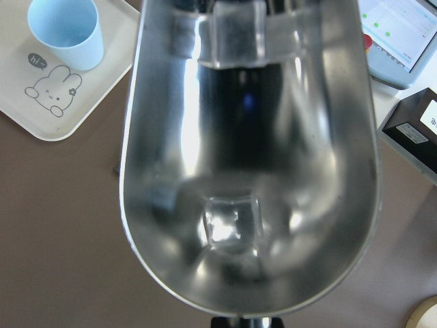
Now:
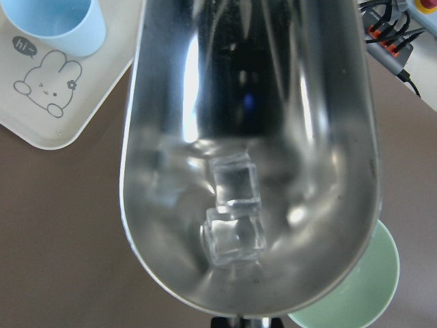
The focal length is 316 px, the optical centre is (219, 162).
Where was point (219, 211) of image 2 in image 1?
hidden
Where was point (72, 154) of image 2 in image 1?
[66, 145]
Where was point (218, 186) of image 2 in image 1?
hidden
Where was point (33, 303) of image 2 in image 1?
out of view
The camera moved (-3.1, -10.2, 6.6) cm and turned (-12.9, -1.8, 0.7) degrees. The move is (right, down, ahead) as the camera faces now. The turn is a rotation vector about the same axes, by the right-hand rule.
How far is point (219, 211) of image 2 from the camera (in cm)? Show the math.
Match in image 1: hidden, so can't triangulate
Estimated depth ~ 18.5 cm
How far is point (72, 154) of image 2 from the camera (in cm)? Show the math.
Match in image 1: (66, 145)
Lens distortion: small
With the camera's turn undone = (66, 145) rotated by (12.9, 1.8, -0.7) degrees = (72, 74)
Shift in y = 74 - 154 = -80 px
Pixels from centre = 74 - 162 = -88 px
Depth = (focal length * move down - pixels from centre * move ahead) / shift = (316 * (-10.2) - (-88) * 6.6) / (-80) = (-3223.2 - (-580.8)) / (-80) = -2642.4 / (-80) = 33.0 cm
